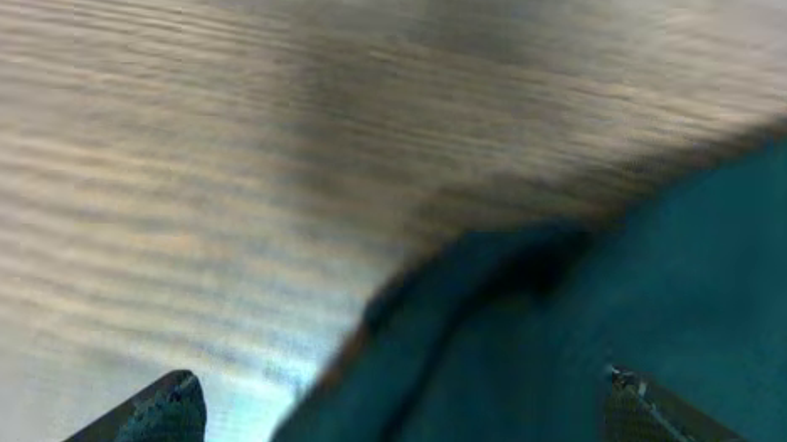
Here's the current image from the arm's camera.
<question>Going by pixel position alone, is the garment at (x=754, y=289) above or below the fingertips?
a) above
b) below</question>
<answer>a</answer>
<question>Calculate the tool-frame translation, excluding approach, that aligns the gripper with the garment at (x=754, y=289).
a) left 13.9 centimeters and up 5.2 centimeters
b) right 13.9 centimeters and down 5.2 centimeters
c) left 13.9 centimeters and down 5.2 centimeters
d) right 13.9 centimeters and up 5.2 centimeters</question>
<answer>b</answer>
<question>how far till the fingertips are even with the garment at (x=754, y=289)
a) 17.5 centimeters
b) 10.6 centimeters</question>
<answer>b</answer>
